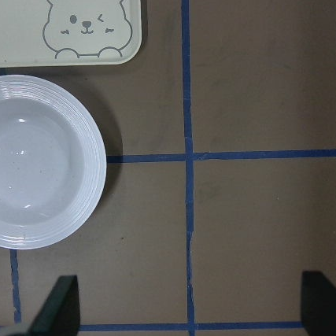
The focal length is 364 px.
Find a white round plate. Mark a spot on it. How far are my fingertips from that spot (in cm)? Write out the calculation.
Where the fingertips would meet: pixel (188, 283), depth ≈ 16.0 cm
White round plate: pixel (17, 171), depth ≈ 48.8 cm
Ahead = object depth - fingertip depth = 48.8 - 16.0 = 32.8 cm
Right of the fingertips ≈ -20.7 cm
Down from the fingertips ≈ -2.7 cm
Distance = √(ahead² + right² + down²) = √(32.8² + (-20.7)² + (-2.7)²) = 38.9 cm
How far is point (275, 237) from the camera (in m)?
0.496
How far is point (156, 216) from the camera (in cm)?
49.6
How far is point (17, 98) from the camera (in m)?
0.454
